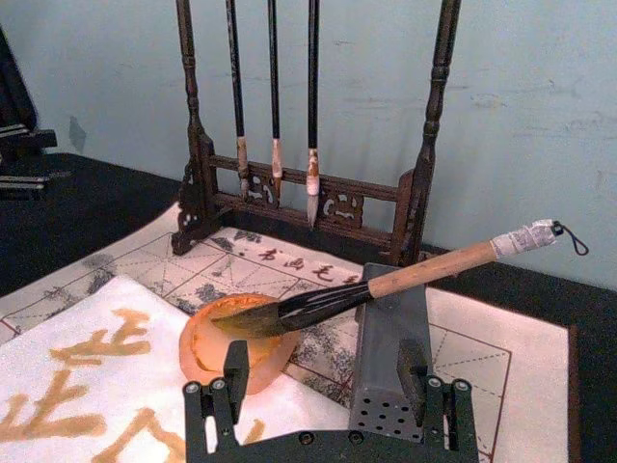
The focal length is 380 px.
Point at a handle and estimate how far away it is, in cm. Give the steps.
Pixel: (527, 238)
Edge pixels: (368, 287), (552, 230)
Size in pixels = sqrt((552 - 368)^2 + (287 - 230)^2) = 193 px
Real size: about 11.0 cm
Depth = focal length * real size / size in pixels = 380 * 11.0 / 193 = 21.7 cm
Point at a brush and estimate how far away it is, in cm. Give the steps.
Pixel: (275, 318)
Edge pixels: (229, 332), (562, 231)
Size in pixels = sqrt((562 - 229)^2 + (332 - 231)^2) = 348 px
Real size: about 23.5 cm
Depth = focal length * real size / size in pixels = 380 * 23.5 / 348 = 25.7 cm
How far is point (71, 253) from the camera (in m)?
0.46
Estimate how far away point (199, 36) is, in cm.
52.3
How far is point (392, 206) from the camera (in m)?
0.48
